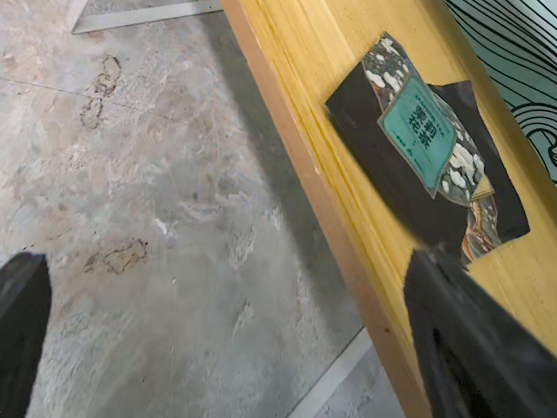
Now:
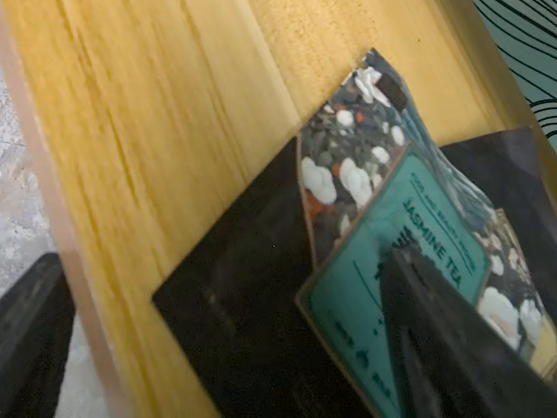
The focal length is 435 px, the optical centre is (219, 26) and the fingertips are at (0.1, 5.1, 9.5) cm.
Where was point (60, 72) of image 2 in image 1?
[260, 21]
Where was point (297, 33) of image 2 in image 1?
[349, 17]
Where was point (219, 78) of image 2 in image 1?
[317, 33]
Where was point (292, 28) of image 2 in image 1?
[346, 14]
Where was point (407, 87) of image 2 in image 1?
[406, 51]
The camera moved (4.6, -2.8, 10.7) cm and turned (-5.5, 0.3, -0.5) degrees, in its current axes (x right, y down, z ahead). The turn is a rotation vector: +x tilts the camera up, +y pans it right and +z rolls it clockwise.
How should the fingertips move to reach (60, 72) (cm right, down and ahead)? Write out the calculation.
In image 1: (260, 21)
Lens distortion: small
Corrected for the turn = (260, 21) rotated by (5.5, -0.3, 0.5) degrees = (258, -21)
Shift in x = 258 - 60 = 198 px
Pixels from centre = 258 - 219 = 39 px
Depth = (focal length * move right - pixels from centre * move ahead) / shift = (435 * 4.6 - 39 * 10.7) / 198 = (2001 - 417.3) / 198 = 1583.7 / 198 = 8.0 cm
Right of the camera = (x - centre x) * depth / focal length = (60 - 219) * 8.0 / 435 = -2.9 cm
Down from the camera = (y - centre y) * depth / focal length = (72 - 26) * 8.0 / 435 = 0.8 cm
Offset = (right, down, depth) - fingertips = (-2.9, 0.8, 8.0) - (0.1, 5.1, 9.5) = (-3.0, -4.3, -1.5) cm
Between the fingers? no
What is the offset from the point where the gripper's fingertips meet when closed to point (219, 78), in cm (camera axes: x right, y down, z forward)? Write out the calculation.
In image 1: (317, 33)
Lens distortion: small
Corrected for the turn = (317, 33) rotated by (5.5, -0.3, 0.5) degrees = (315, -8)
Shift in x = 315 - 219 = 96 px
Pixels from centre = 315 - 219 = 96 px
Depth = (focal length * move right - pixels from centre * move ahead) / shift = (435 * 4.6 - 96 * 10.7) / 96 = (2001 - 1027.2) / 96 = 973.8 / 96 = 10.1 cm
Right of the camera = (x - centre x) * depth / focal length = (219 - 219) * 10.1 / 435 = 0.0 cm
Down from the camera = (y - centre y) * depth / focal length = (78 - 26) * 10.1 / 435 = 1.2 cm
Offset = (right, down, depth) - fingertips = (0.0, 1.2, 10.1) - (0.1, 5.1, 9.5) = (-0.1, -3.9, 0.6) cm
Between the fingers? no
